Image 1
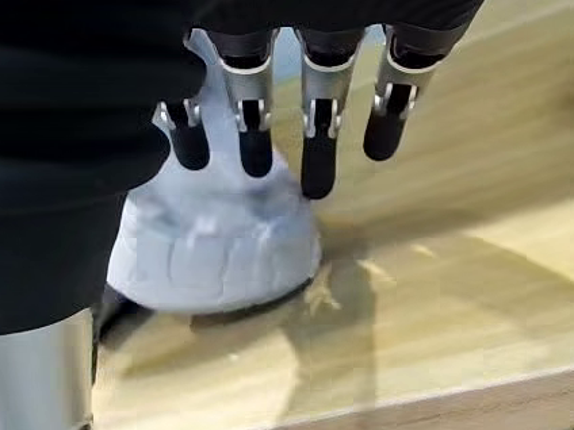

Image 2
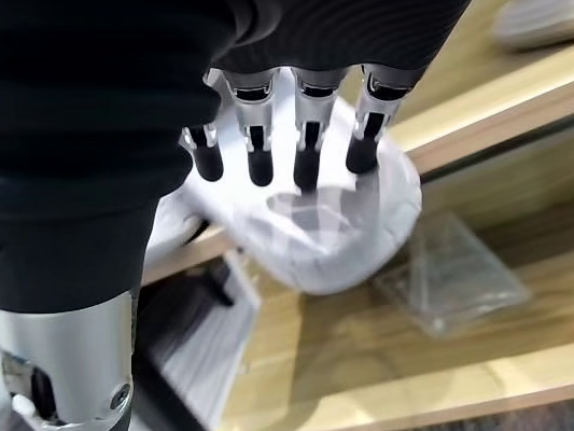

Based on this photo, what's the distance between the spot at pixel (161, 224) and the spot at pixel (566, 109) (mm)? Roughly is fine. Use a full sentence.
The 3D distance between the spot at pixel (161, 224) and the spot at pixel (566, 109) comes to 247 millimeters.
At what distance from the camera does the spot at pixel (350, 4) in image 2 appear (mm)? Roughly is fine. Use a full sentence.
By my estimate, the spot at pixel (350, 4) in image 2 is 68 millimeters from the camera.
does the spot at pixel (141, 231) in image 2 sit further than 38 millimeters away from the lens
yes
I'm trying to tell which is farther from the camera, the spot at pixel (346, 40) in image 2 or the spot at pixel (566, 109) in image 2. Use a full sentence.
Of the spot at pixel (346, 40) in image 2 and the spot at pixel (566, 109) in image 2, the camera is farther from the spot at pixel (566, 109) in image 2.
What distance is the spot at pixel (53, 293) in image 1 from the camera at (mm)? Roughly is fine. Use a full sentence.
The camera is separated from the spot at pixel (53, 293) in image 1 by 60 millimeters.
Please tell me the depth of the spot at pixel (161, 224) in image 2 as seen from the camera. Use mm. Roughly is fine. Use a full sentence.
The distance between the lens and the spot at pixel (161, 224) in image 2 is 243 millimeters.
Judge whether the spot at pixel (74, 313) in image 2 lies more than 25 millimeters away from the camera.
yes
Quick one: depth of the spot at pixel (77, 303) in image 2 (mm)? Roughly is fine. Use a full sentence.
Measured from the camera, the spot at pixel (77, 303) in image 2 is 61 millimeters away.
